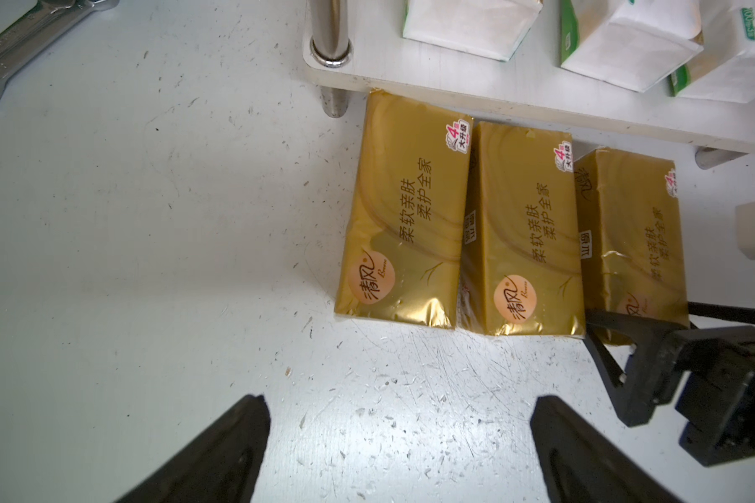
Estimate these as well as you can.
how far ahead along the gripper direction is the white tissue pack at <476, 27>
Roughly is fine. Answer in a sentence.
The axial distance from the jaws to the white tissue pack at <476, 27> is 19 cm.
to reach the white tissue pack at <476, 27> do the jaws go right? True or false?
true
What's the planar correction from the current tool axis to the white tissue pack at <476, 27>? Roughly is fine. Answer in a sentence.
The alignment correction needed for the white tissue pack at <476, 27> in the tool frame is 6 cm to the right and 13 cm up.
